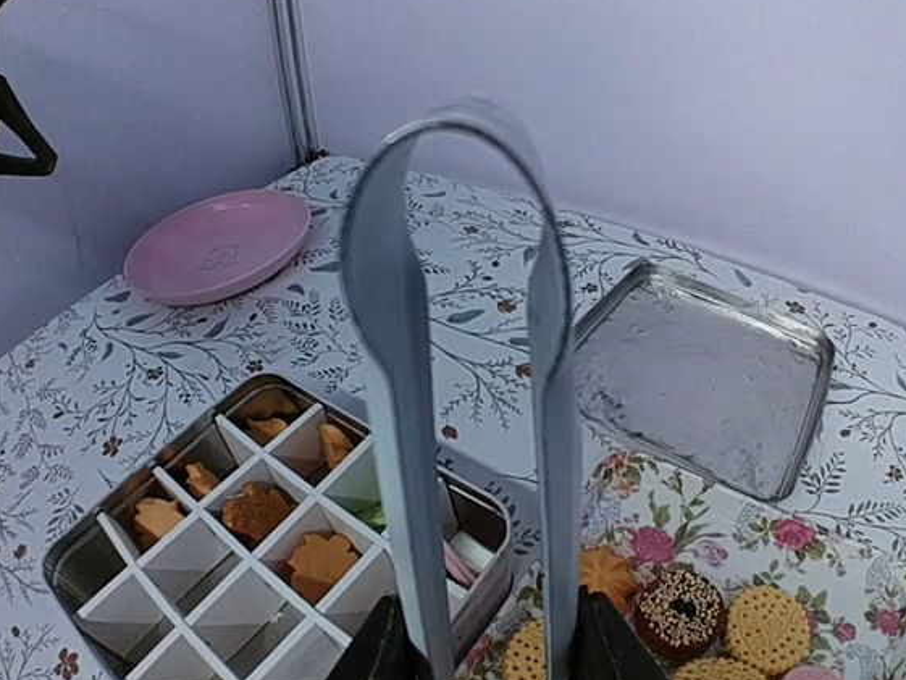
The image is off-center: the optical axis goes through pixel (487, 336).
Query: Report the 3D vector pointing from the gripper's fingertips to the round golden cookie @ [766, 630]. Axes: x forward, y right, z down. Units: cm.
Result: 12.3, 13.4, 9.1
